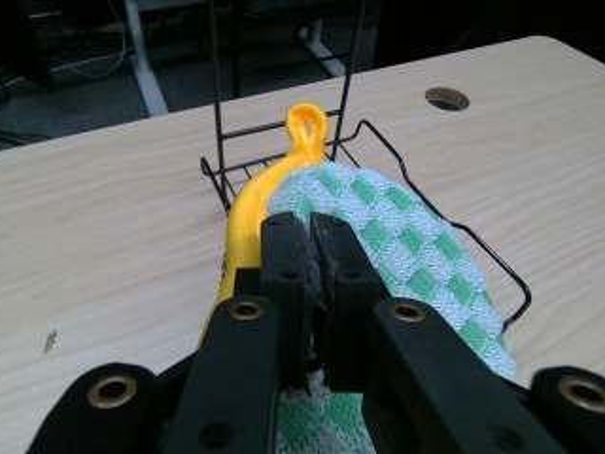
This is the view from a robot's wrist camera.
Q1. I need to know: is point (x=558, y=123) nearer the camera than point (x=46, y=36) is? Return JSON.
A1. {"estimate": true}

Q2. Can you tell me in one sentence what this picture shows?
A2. A black gripper is positioned over a green and white checked cloth item and a yellow object with a looped end, with a black wire rack on a light wood table.

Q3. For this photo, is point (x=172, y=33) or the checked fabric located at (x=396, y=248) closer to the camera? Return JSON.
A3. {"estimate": "checked fabric located at (x=396, y=248)"}

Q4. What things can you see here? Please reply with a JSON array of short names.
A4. ["black gripper", "green and white checked cloth item", "yellow object with a looped end", "black wire rack", "light wood table", "cable hole in the table", "dark floor", "cables"]

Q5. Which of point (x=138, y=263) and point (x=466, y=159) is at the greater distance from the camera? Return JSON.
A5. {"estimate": "point (x=466, y=159)"}

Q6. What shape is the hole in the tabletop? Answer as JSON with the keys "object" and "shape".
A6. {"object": "hole in the tabletop", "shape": "round"}

